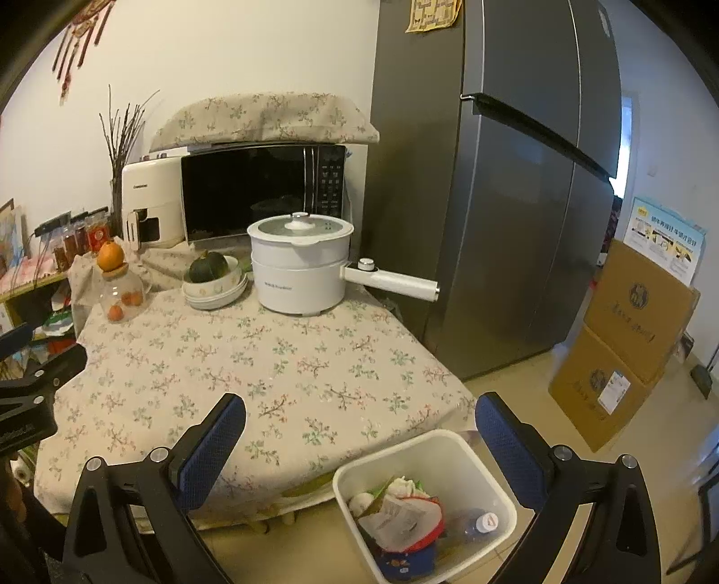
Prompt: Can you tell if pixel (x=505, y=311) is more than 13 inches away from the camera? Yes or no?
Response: yes

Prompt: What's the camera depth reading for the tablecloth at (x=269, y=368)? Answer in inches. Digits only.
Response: 17.7

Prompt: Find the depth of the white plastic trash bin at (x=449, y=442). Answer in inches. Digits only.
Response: 16.2

